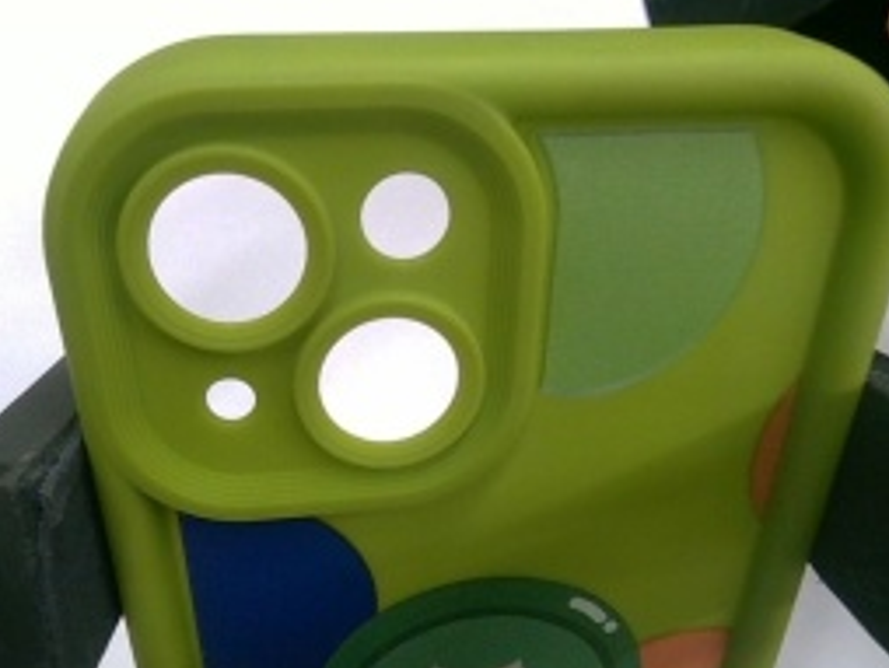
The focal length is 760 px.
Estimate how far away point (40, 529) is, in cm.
6.5
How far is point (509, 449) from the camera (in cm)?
7.1
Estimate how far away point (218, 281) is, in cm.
25.3
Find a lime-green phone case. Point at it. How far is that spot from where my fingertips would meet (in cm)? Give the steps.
Where the fingertips would meet: pixel (453, 374), depth ≈ 11.2 cm
Lime-green phone case: pixel (484, 463), depth ≈ 6.9 cm
Forward = object depth - fingertip depth = 6.9 - 11.2 = -4.3 cm
Right of the fingertips ≈ -0.1 cm
Down from the fingertips ≈ 0.7 cm
Total distance = √(forward² + right² + down²) = √((-4.3)² + (-0.1)² + 0.7²) = 4.4 cm
